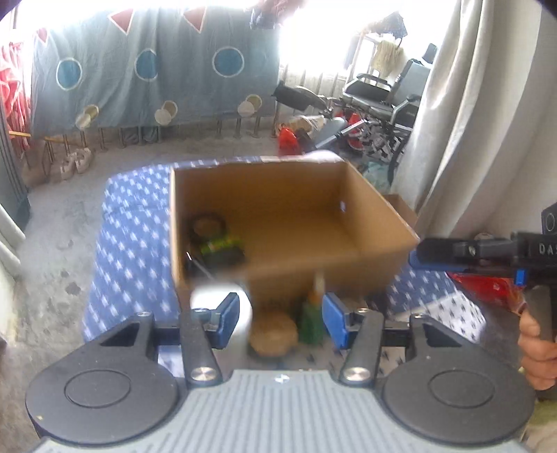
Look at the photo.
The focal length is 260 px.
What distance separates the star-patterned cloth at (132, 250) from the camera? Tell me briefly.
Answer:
0.37 meters or so.
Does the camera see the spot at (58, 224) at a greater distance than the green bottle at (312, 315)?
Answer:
yes
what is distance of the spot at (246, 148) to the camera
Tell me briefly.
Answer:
Approximately 1.80 meters.
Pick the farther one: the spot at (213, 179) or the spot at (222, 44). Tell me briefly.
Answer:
The spot at (222, 44), by depth.
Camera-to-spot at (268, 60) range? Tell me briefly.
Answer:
That's 1.51 meters.
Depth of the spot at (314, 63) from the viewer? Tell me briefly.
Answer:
Around 1.68 meters.
